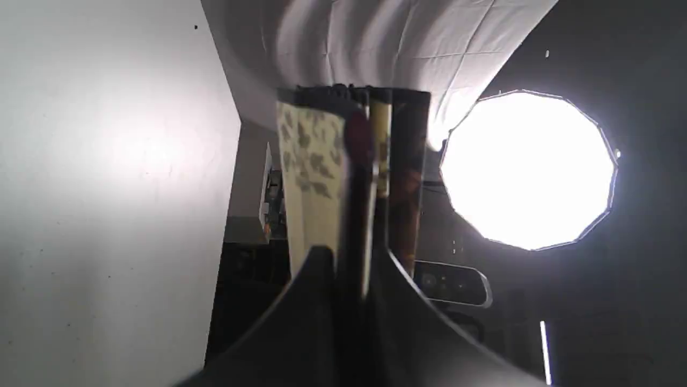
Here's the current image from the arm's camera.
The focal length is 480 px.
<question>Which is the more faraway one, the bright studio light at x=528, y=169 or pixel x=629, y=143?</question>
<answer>It's pixel x=629, y=143.</answer>
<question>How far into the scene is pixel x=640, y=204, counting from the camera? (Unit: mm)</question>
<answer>4032 millimetres, roughly.</answer>
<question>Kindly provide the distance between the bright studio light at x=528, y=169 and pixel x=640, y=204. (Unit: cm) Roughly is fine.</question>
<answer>Around 140 centimetres, point to point.</answer>
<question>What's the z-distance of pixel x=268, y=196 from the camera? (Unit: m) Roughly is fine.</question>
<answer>Estimated at 2.73 metres.</answer>
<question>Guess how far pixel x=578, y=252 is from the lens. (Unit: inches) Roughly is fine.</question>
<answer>Roughly 182 inches.</answer>
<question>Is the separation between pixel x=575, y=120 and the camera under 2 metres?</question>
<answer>no</answer>
